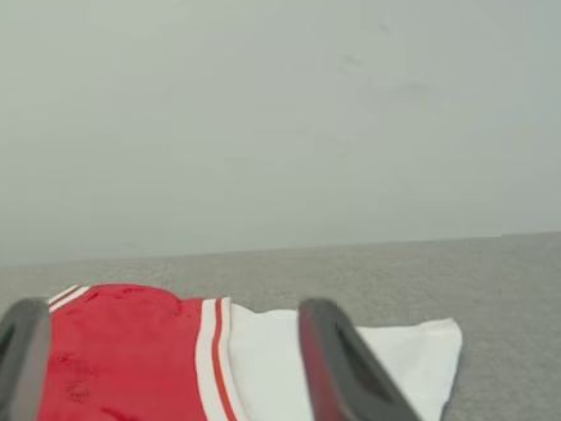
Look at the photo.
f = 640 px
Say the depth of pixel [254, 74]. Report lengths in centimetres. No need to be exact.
That's 57 centimetres.
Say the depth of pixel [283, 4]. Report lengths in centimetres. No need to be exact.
That's 55 centimetres.
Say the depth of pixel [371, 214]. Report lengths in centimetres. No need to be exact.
That's 62 centimetres.
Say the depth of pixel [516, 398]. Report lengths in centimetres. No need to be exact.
That's 30 centimetres.
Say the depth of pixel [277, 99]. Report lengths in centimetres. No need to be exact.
That's 58 centimetres.
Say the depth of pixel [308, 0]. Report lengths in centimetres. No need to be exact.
That's 55 centimetres.
